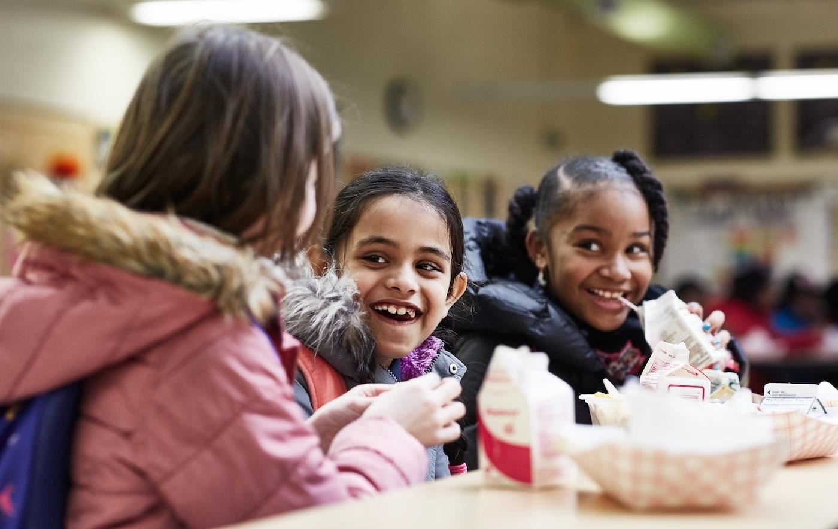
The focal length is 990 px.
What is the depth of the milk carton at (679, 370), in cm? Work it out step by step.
Edges: (639, 380), (709, 380)
Physical size ~ 10.8 cm
Size in pixels = 709 - 639 = 70 px
Distance = focal length * physical size / size in pixels = 990 * 10.8 / 70 = 152.7 cm
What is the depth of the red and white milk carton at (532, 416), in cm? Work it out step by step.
Edges: (526, 347), (527, 486)
Physical size ~ 16.1 cm
Size in pixels = sqrt((527 - 526)**2 + (486 - 347)**2) = 139 px
Distance = focal length * physical size / size in pixels = 990 * 16.1 / 139 = 114.7 cm
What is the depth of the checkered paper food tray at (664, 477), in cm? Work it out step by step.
Edges: (572, 457), (782, 457)
Physical size ~ 21.7 cm
Size in pixels = 782 - 572 = 210 px
Distance = focal length * physical size / size in pixels = 990 * 21.7 / 210 = 102.3 cm
